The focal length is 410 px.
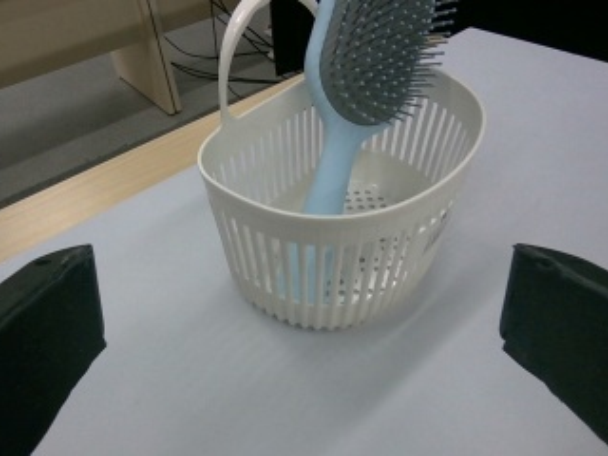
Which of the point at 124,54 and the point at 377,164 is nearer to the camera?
the point at 377,164

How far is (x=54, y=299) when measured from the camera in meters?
0.070

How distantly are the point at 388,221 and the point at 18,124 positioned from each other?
2079mm

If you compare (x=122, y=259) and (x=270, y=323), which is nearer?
(x=270, y=323)

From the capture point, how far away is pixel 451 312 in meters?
0.261

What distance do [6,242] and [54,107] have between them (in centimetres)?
184.4

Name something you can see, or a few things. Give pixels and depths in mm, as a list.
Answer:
- basket (341, 272): 206 mm

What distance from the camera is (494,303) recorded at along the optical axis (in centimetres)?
26.6

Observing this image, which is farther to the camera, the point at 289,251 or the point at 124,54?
the point at 124,54

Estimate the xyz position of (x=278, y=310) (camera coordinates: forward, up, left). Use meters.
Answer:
(0.242, -0.049, 0.016)

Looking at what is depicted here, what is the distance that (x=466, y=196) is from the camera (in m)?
0.335

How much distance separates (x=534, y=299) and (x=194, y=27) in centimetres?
255.2

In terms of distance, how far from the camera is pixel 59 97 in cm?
189.1

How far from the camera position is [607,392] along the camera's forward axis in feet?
0.236

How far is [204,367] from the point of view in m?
0.233

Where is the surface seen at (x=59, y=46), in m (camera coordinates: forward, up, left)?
(1.315, 0.612, 0.822)

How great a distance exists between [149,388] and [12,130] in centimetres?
196.4

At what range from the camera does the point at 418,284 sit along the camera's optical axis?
10.86 inches
